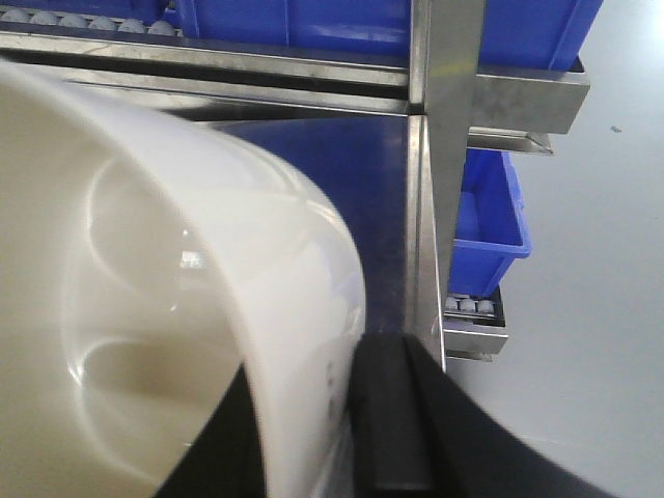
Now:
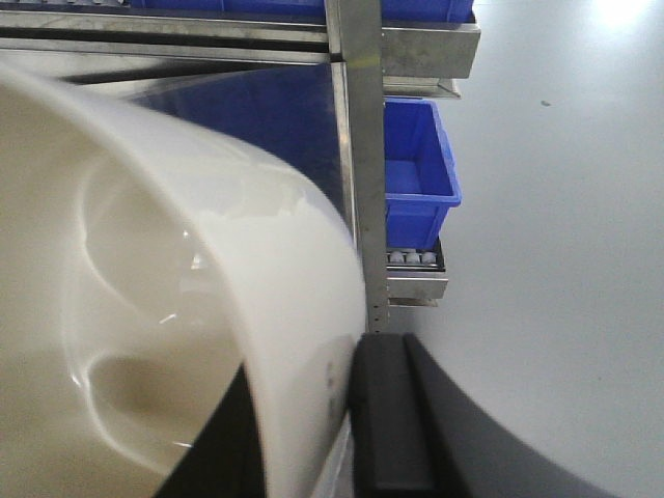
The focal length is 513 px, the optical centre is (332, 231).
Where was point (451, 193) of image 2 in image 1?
[520, 243]
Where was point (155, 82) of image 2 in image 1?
[203, 123]
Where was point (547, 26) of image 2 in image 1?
[622, 44]
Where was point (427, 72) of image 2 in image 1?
[520, 125]
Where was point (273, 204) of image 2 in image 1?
moved
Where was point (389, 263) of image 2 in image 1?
[444, 309]
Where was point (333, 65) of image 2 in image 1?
[411, 119]
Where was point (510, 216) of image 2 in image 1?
[575, 257]
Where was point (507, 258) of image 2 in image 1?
[569, 307]
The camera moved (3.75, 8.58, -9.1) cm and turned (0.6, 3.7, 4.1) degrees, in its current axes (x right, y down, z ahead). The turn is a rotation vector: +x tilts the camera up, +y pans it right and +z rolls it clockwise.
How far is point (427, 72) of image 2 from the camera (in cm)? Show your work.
Match in image 1: (520, 125)
Lens distortion: small
With the camera's turn undone = (520, 125) rotated by (-0.6, -3.7, -4.1) degrees = (475, 121)
Disparity in y = 121 − 72 = 49 px
Pixels from centre = 121 − 231 = -110 px
Depth = (focal length × move down − pixels from centre × move ahead) ÷ disparity = (513 × 8.58 − (-110) × (-9.1)) ÷ 49 = (4401.54 − 1001) ÷ 49 = 3400.54 ÷ 49 = 69.4 cm
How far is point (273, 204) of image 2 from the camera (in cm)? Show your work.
Match in image 1: it moved, so can't triangulate
Depth ≈ 9.9 cm
